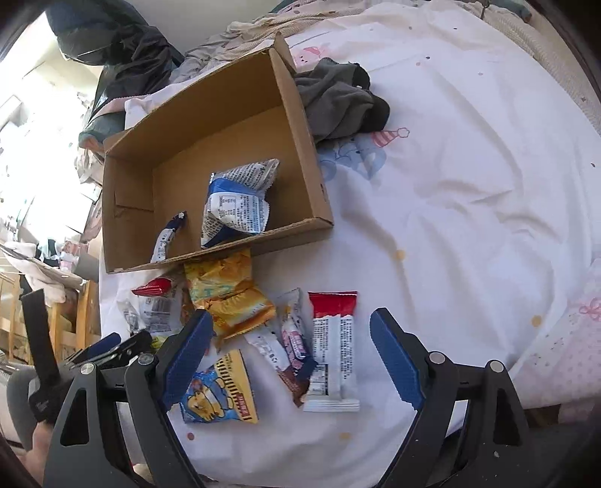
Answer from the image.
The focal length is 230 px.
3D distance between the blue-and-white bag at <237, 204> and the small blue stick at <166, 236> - 12.9 centimeters.
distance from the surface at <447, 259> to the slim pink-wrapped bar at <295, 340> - 15.3 centimeters.
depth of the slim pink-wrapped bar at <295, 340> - 18.2 centimeters.
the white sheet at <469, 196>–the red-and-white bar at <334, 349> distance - 20.1 centimeters.
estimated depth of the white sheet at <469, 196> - 18.2 centimeters.
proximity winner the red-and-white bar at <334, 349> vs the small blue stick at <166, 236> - The red-and-white bar.
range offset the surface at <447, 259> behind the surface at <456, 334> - 2.4 centimeters.
